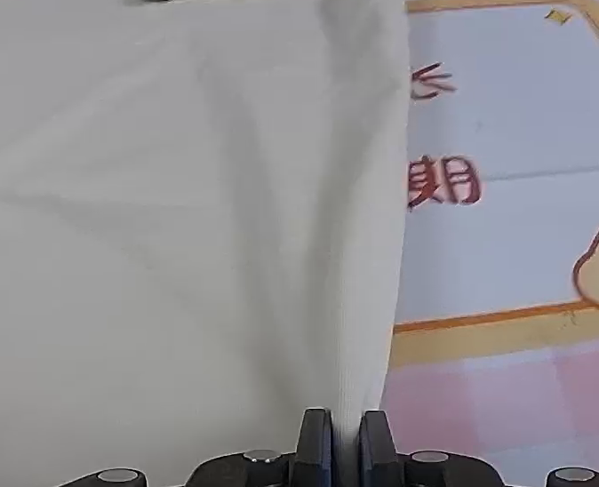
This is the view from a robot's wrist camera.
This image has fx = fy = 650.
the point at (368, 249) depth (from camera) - 201 millimetres.
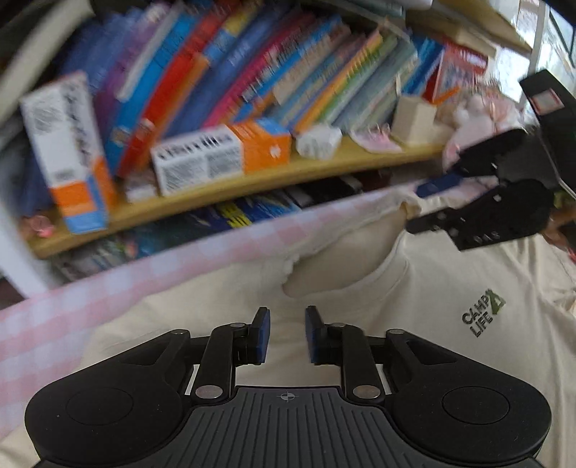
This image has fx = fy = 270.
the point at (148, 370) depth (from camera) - 64 millimetres.
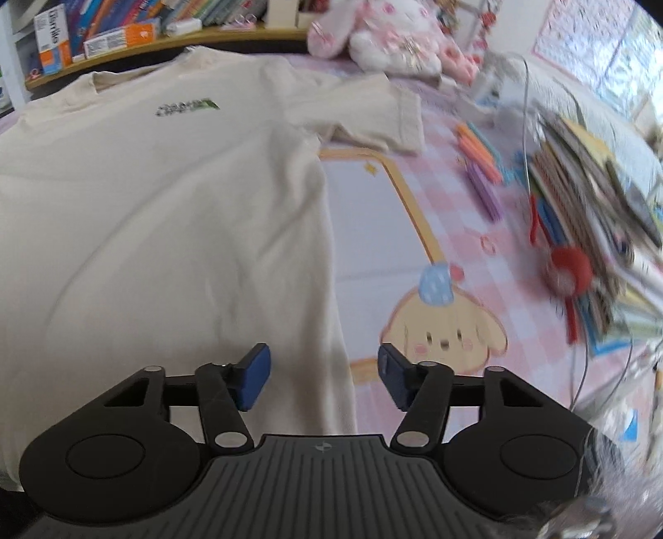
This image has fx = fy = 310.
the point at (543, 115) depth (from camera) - 324 millimetres.
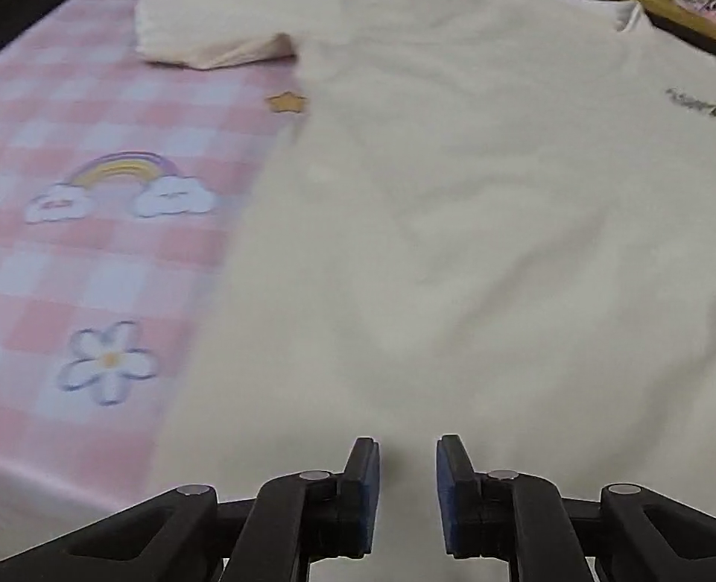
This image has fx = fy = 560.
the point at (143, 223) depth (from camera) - 244 millimetres.
